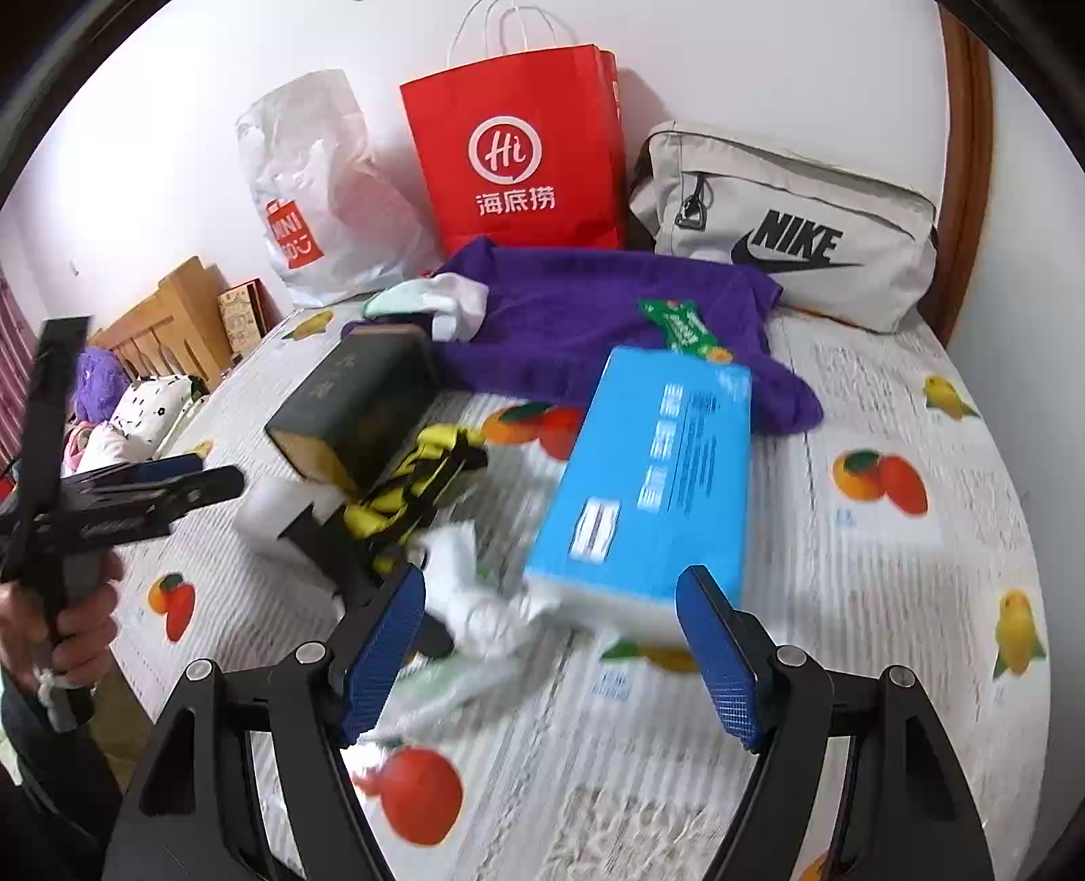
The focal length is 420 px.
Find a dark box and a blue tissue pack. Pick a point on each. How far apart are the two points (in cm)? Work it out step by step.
Dark box: at (352, 414), depth ~ 24.2 cm
Blue tissue pack: at (649, 500), depth ~ 17.1 cm
Gap across the image ~ 17.3 cm
Depth gap = 24.2 - 17.1 = 7.1 cm
Straight-line distance = sqrt(gap across the image**2 + depth gap**2) = sqrt(17.3**2 + 7.1**2) = 18.7 cm
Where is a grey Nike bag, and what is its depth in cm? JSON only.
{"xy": [845, 242], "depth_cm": 29.3}
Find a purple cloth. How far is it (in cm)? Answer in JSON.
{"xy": [559, 307], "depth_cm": 39.5}
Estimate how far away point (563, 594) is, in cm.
16.5
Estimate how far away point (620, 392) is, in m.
0.22
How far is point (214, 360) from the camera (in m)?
0.75
